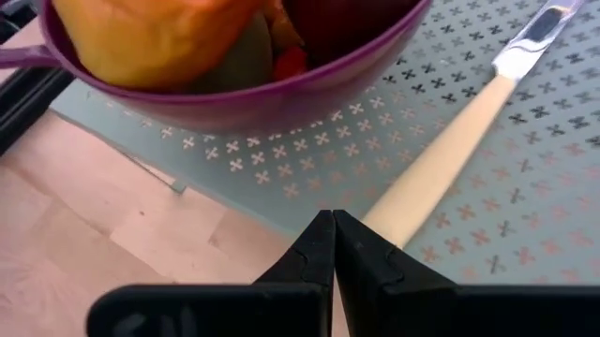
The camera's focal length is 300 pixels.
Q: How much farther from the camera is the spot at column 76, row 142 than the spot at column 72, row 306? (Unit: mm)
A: 88 millimeters
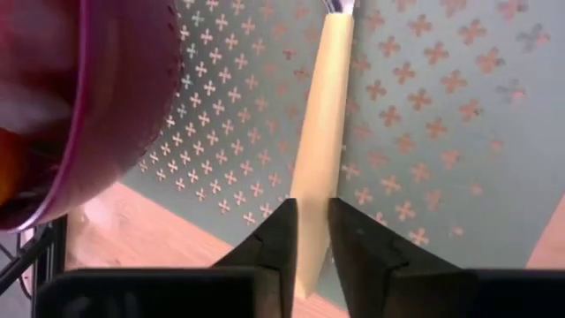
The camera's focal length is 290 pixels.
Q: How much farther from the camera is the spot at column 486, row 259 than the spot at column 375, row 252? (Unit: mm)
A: 32 millimeters
